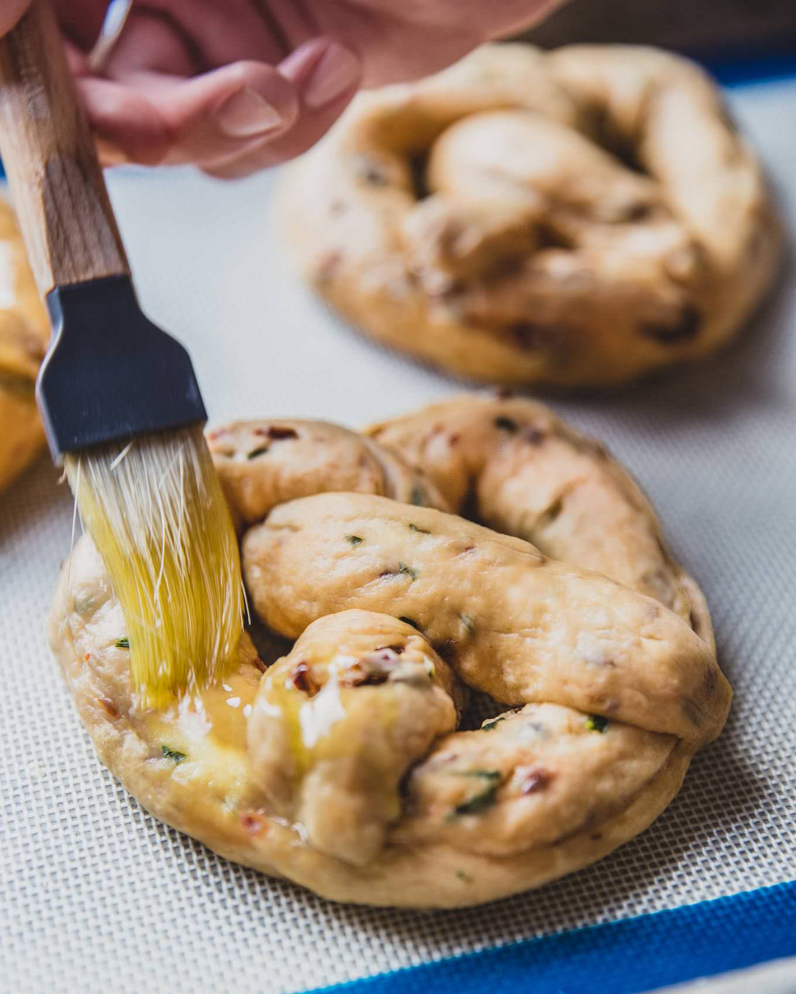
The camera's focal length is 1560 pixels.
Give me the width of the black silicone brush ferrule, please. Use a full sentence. The black silicone brush ferrule measures 2.8 centimeters across.
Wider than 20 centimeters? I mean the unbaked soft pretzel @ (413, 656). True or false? false
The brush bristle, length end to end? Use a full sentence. The physical length of the brush bristle comes to roughly 4.3 centimeters.
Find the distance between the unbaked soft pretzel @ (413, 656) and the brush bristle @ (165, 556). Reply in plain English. Straight-line distance, the unbaked soft pretzel @ (413, 656) to the brush bristle @ (165, 556): 4.6 centimeters.
